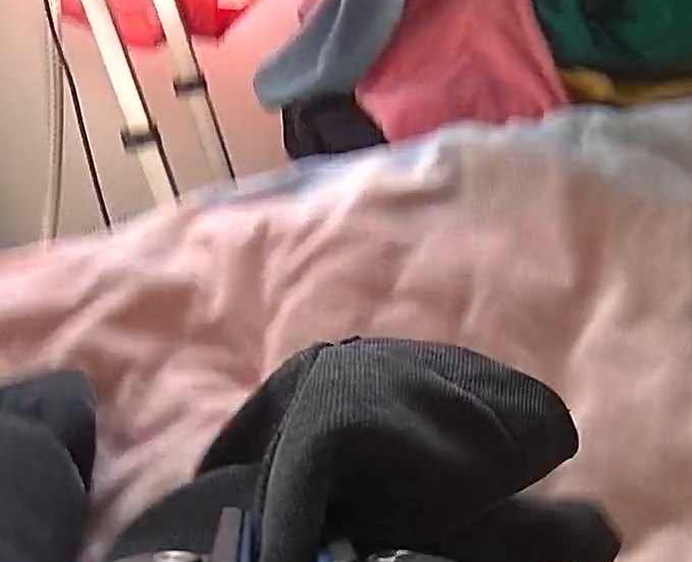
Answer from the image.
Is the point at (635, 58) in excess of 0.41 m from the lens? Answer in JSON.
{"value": true}
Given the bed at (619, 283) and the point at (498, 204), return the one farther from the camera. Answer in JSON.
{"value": "point at (498, 204)"}
